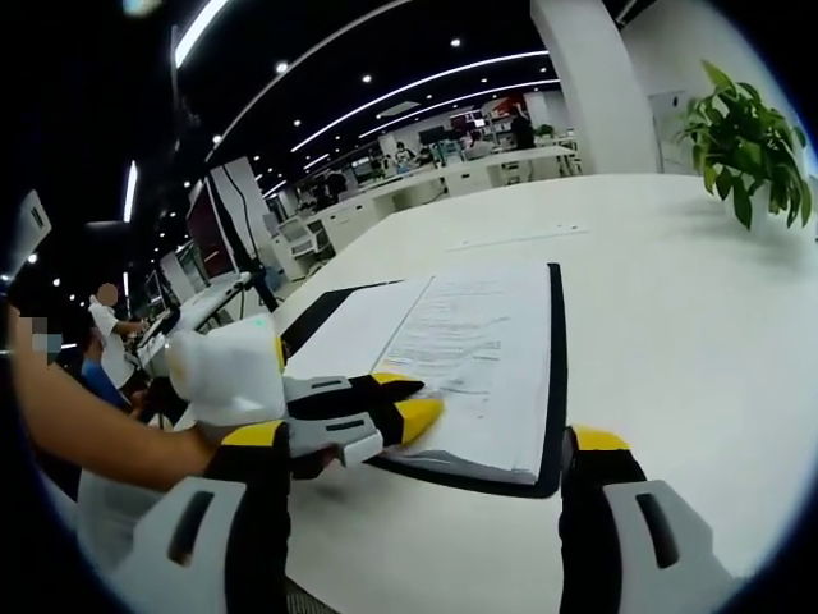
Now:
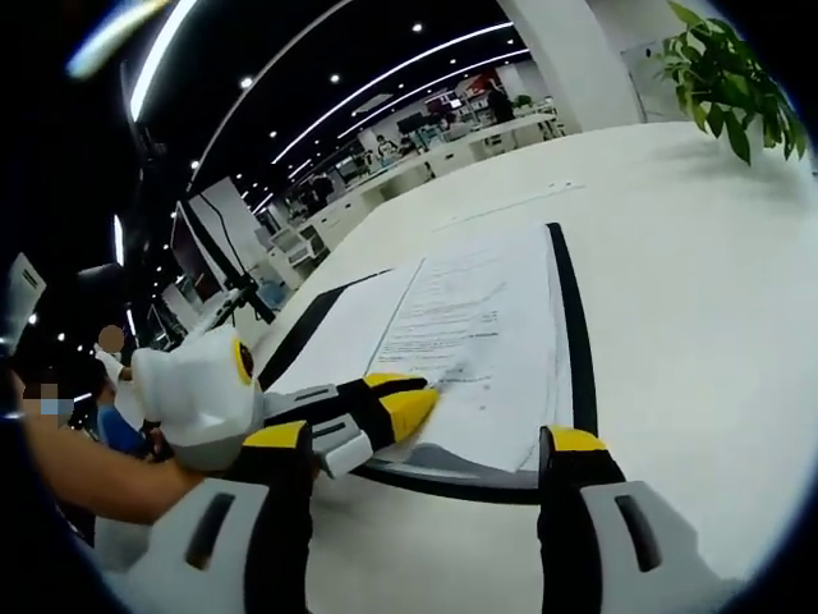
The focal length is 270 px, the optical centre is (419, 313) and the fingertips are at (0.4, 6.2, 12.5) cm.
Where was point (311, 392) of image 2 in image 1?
[325, 381]
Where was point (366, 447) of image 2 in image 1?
[379, 443]
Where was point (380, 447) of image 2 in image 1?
[389, 444]
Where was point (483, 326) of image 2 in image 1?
[485, 351]
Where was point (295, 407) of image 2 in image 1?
[312, 394]
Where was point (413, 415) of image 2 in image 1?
[422, 421]
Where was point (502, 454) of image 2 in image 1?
[499, 457]
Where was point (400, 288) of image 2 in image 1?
[408, 301]
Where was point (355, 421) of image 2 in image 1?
[373, 420]
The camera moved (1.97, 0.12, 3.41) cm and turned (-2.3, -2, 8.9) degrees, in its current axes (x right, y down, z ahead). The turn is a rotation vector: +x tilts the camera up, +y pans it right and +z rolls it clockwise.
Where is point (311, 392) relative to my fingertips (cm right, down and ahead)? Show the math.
Same point in image 1: (325, 381)
Lens distortion: too large to triangulate
Estimated depth ≈ 18.9 cm
Right of the camera ≈ -8.3 cm
Down from the camera ≈ 6.0 cm
Offset = (right, down, depth) - fingertips = (-8.3, 6.0, 18.9) - (0.4, 6.2, 12.5) = (-8.7, -0.2, 6.4) cm
Between the fingers? no
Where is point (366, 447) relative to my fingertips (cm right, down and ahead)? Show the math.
Same point in image 1: (379, 443)
Lens distortion: too large to triangulate
Estimated depth ≈ 14.2 cm
Right of the camera ≈ -3.1 cm
Down from the camera ≈ 7.8 cm
Offset = (right, down, depth) - fingertips = (-3.1, 7.8, 14.2) - (0.4, 6.2, 12.5) = (-3.5, 1.6, 1.7) cm
Between the fingers? no
